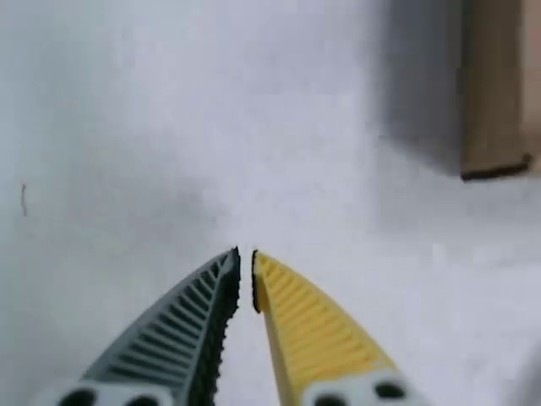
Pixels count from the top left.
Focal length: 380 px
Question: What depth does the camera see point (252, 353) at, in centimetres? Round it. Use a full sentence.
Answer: The distance from the camera to point (252, 353) is 17 cm.

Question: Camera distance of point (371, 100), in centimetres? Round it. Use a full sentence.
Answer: Looking through the camera, point (371, 100) is about 16 cm away.

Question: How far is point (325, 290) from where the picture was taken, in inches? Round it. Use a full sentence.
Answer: The distance between the lens and point (325, 290) is 7 in.

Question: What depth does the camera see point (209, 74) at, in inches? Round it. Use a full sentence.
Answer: Point (209, 74) lies at roughly 7 in from the camera.

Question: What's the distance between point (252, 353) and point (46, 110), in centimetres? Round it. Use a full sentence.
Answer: Measured point to point, point (252, 353) and point (46, 110) are 15 cm apart.

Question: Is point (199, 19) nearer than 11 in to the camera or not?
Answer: Yes.

